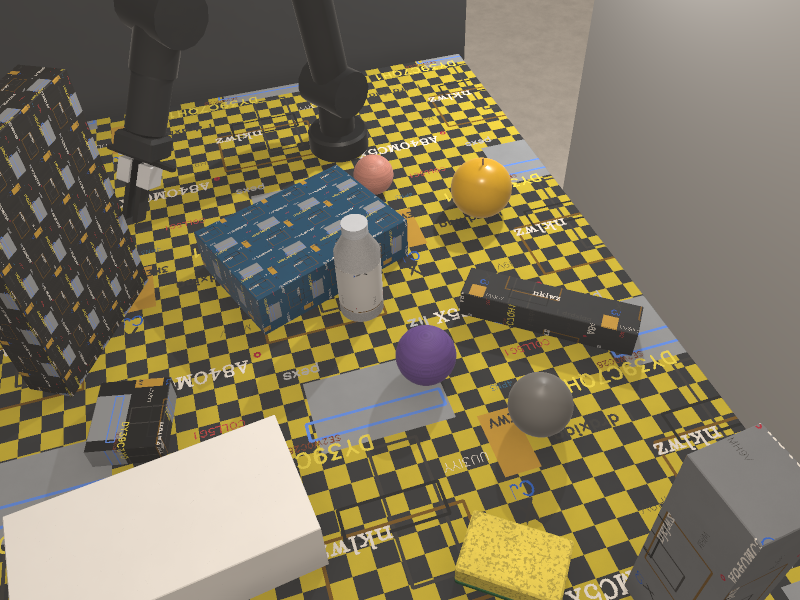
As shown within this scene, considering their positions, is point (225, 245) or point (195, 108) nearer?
point (225, 245)

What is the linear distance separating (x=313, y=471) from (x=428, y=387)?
158mm

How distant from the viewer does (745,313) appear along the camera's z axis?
1151 mm

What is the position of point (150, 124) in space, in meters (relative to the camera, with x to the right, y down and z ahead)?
(-0.284, -0.200, 0.829)

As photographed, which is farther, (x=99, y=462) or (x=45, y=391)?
(x=45, y=391)

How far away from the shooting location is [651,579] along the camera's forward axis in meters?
0.599

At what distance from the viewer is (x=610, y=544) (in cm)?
67.9

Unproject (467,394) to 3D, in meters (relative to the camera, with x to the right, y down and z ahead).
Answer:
(0.074, 0.104, 0.802)

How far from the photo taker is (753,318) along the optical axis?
1136 mm

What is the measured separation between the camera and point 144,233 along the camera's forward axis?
1005 mm

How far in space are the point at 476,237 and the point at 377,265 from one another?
0.201 m

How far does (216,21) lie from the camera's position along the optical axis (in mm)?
1156

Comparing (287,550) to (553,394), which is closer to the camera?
(287,550)

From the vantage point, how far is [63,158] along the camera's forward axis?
0.740m

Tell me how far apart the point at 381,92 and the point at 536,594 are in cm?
88.0

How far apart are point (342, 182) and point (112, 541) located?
533mm

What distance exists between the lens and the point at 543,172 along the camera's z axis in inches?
42.32
